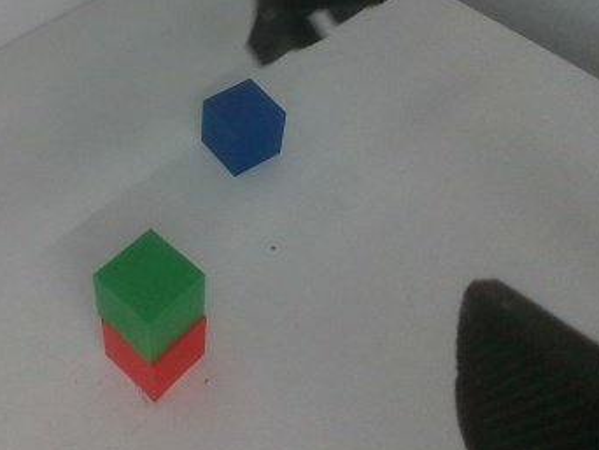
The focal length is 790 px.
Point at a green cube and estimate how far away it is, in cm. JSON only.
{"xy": [147, 282], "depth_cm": 47.8}
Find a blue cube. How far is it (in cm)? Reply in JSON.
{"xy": [246, 118], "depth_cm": 65.7}
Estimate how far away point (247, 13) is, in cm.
82.6
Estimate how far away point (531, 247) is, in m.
0.631
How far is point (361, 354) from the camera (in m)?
0.570
